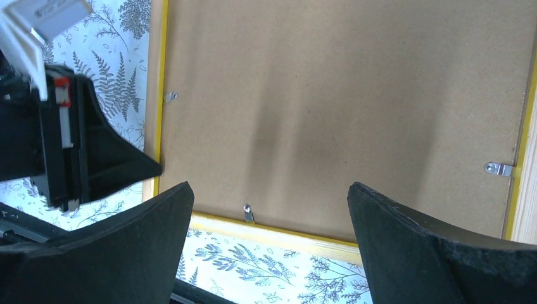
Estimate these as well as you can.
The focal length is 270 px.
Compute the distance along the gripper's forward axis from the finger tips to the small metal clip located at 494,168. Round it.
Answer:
4 centimeters more.
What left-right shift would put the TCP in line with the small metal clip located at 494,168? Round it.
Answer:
Just about 17 centimeters to the right.
